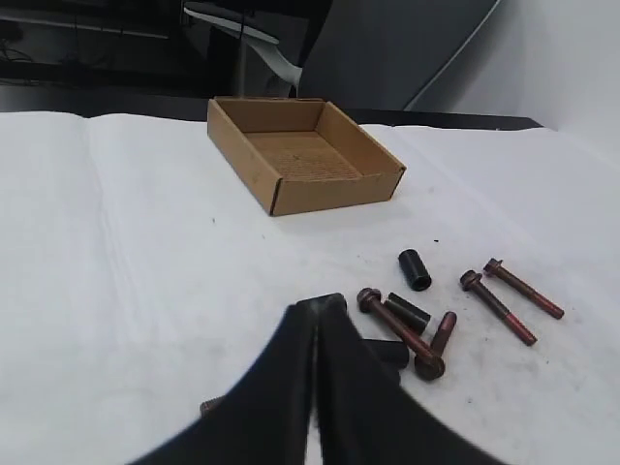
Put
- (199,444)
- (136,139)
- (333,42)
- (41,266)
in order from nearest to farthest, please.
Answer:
(199,444), (41,266), (136,139), (333,42)

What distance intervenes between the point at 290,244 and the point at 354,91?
0.777 meters

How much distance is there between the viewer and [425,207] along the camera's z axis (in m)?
0.507

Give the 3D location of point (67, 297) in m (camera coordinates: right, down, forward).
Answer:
(-0.147, 0.052, 0.292)

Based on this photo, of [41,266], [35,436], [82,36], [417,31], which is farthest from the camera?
[82,36]

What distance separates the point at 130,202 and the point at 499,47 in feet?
2.766

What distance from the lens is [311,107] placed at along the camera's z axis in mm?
573

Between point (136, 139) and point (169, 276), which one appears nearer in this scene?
point (169, 276)

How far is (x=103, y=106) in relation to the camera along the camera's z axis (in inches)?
19.72

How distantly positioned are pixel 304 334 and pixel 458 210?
455 millimetres

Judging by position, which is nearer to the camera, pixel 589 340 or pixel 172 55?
pixel 589 340

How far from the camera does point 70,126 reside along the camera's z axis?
0.450 m

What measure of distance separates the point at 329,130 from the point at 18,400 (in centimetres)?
41.9

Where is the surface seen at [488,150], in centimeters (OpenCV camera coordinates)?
(25.8, -8.9, 69.7)

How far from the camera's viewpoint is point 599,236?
0.562m

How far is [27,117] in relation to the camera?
0.444m

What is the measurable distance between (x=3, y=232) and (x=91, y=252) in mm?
57

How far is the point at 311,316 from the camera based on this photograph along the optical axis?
10.8 centimetres

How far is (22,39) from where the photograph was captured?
224.2 centimetres

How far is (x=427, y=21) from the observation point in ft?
3.182

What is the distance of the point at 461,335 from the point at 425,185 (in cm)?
23.0

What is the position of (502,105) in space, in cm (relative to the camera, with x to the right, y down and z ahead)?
(38.6, -21.5, 97.1)

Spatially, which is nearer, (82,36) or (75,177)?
(75,177)
